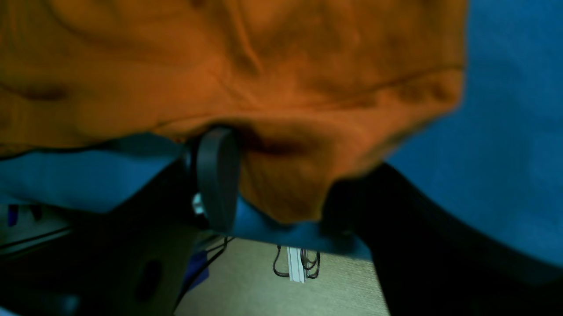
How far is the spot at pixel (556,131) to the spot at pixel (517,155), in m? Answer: 0.013 metres
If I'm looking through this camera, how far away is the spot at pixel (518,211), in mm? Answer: 84 millimetres
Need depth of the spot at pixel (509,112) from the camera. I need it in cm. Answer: 8.5 centimetres
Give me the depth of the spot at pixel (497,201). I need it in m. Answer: 0.087 metres
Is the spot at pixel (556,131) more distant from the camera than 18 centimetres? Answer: No
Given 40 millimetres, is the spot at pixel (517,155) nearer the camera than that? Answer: No
